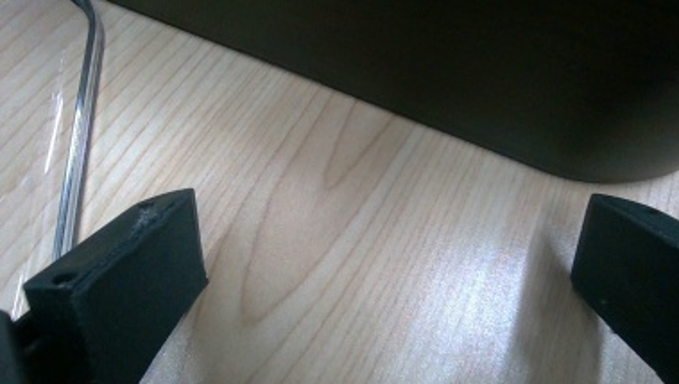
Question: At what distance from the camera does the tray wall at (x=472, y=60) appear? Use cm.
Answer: about 8.5 cm

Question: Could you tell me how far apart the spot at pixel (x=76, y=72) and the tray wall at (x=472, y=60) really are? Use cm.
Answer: about 11.9 cm

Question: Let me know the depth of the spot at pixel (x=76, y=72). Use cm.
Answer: about 12.4 cm

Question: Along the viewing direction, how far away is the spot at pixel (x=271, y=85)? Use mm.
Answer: about 121 mm

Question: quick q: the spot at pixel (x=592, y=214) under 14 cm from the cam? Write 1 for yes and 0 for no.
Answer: 1

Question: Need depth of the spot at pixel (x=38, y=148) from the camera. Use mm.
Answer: about 113 mm

